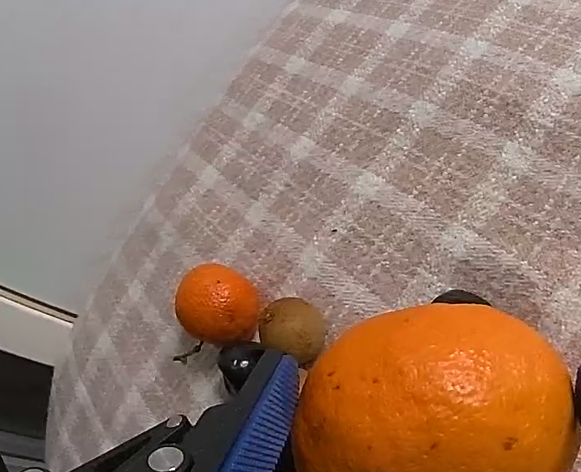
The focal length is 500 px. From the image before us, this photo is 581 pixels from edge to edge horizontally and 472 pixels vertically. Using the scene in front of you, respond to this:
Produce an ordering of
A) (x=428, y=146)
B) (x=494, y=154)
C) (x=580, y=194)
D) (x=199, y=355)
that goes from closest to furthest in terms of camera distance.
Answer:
1. (x=580, y=194)
2. (x=494, y=154)
3. (x=428, y=146)
4. (x=199, y=355)

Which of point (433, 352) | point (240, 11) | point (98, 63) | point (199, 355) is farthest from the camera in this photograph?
point (240, 11)

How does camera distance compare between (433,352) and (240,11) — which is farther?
(240,11)

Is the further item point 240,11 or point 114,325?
point 240,11

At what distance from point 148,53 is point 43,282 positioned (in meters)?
0.17

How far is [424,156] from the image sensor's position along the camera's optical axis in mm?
192

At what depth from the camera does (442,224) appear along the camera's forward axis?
175mm

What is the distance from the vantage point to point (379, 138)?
0.21m

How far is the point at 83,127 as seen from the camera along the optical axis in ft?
0.96

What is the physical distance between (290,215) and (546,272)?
117mm

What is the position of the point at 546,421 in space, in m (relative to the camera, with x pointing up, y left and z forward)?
(-0.040, -0.052, 0.089)

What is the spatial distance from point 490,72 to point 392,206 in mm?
70

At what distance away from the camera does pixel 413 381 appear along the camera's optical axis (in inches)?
3.73

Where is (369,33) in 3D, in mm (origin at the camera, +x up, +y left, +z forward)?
(106, -37, 244)

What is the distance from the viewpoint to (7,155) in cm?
27.2

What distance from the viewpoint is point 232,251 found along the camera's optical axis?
241 mm

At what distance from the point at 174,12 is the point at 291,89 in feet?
0.34

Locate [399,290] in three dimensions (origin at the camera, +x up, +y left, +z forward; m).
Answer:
(-0.020, -0.039, 0.177)

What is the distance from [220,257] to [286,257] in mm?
43

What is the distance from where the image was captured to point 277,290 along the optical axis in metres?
0.21

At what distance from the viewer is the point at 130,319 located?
0.28m

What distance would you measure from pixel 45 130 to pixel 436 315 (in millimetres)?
268

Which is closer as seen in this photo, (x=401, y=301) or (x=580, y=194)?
(x=580, y=194)
